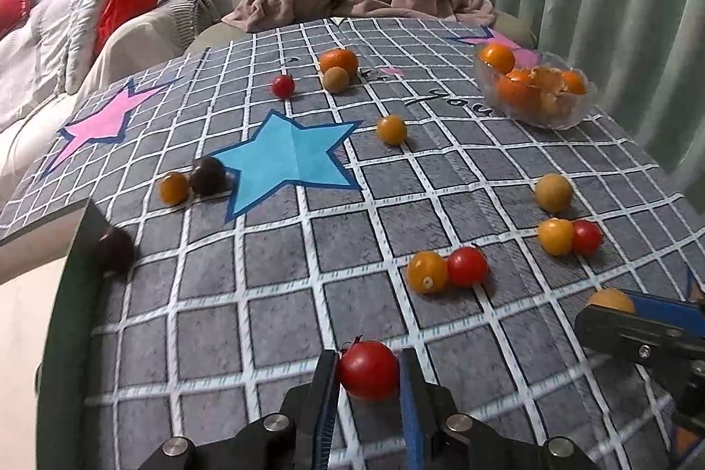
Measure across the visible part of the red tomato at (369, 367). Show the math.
Real size ≈ 2.1 cm
Edges: (369, 340), (369, 400)
Size in pixels = 400 - 340 = 60 px
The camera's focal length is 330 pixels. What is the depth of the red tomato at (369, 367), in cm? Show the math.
Depth = focal length · real size / size in pixels = 330 · 2.1 / 60 = 11.6 cm
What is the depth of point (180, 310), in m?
0.155
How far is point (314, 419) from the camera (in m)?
0.080
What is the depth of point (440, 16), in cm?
68.0
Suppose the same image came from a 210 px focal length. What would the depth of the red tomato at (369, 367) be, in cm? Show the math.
Depth = focal length · real size / size in pixels = 210 · 2.1 / 60 = 7.3 cm
